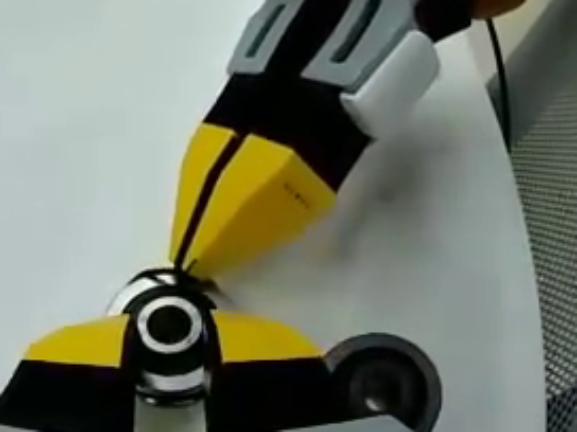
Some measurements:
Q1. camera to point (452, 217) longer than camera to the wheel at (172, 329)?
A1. yes

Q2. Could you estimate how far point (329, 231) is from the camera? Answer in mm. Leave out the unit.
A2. 186

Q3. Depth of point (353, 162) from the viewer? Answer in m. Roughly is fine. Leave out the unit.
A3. 0.13

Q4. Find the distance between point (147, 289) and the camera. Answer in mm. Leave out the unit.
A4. 137

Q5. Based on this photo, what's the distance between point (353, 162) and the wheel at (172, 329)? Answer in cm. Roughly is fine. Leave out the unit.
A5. 7

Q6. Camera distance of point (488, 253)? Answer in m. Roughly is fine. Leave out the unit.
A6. 0.19

